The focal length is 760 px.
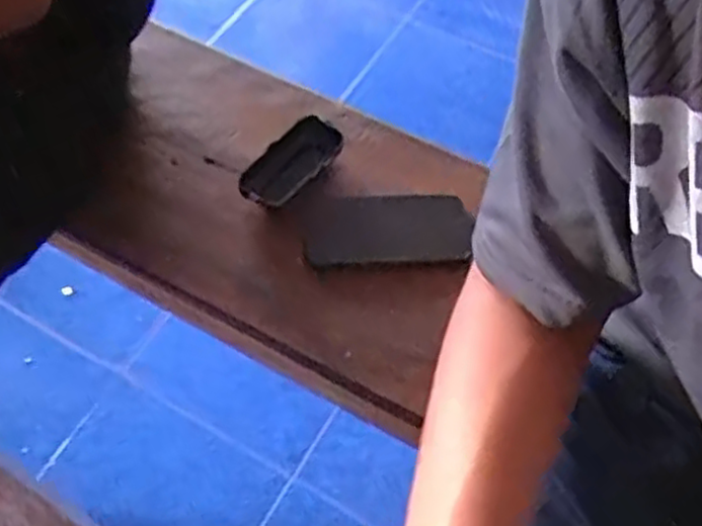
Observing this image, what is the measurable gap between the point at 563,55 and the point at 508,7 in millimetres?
1304

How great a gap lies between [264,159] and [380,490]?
52.8 cm

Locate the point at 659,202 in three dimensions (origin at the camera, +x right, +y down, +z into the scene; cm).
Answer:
(12.1, -2.4, 30.2)

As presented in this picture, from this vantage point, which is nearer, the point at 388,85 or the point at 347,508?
the point at 347,508

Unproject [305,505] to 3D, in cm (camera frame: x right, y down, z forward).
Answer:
(-6.1, 32.5, 101.1)

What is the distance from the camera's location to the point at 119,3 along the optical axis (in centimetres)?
61.6

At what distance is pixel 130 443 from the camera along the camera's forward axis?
1.034 meters

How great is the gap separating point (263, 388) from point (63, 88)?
59.5cm

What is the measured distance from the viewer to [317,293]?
0.660 metres

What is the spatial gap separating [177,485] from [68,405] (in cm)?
20.8

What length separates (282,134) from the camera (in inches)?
28.41

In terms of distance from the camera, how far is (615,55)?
10.61 inches

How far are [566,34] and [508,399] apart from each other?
161mm

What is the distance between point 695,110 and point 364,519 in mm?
847

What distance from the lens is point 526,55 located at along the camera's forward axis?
323 millimetres

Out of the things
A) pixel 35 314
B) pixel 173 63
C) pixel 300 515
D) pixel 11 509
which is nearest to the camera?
pixel 11 509

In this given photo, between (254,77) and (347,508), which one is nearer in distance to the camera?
(254,77)

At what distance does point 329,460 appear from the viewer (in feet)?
3.423

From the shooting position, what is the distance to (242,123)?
74.7 cm

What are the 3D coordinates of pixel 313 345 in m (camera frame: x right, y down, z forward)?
(-0.031, 0.069, 0.628)

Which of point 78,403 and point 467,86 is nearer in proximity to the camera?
point 78,403

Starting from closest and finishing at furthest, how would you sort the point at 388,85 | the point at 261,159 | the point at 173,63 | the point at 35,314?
the point at 261,159 → the point at 173,63 → the point at 35,314 → the point at 388,85

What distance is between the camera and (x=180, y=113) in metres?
0.772
